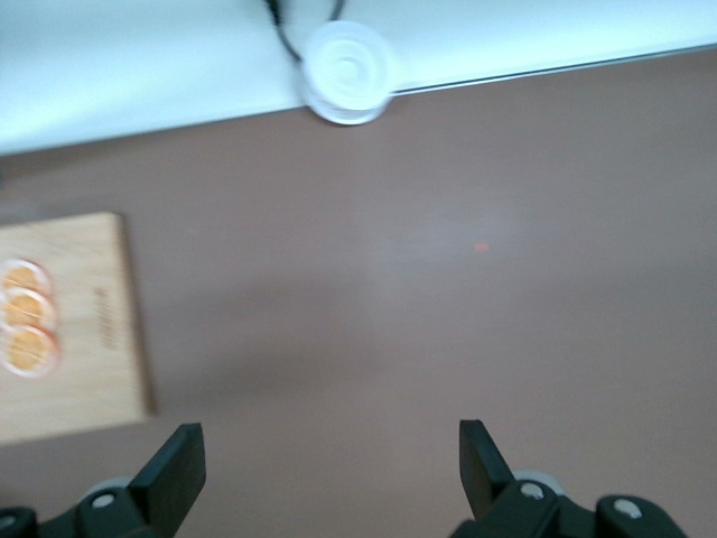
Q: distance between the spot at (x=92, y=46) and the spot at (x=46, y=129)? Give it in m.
0.110 metres

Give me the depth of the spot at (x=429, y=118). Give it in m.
0.508 metres

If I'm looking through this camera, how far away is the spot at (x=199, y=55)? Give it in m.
0.502 metres

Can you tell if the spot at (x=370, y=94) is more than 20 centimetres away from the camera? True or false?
true

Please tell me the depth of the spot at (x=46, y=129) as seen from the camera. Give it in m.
0.499 metres

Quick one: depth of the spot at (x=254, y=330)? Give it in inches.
19.7 inches

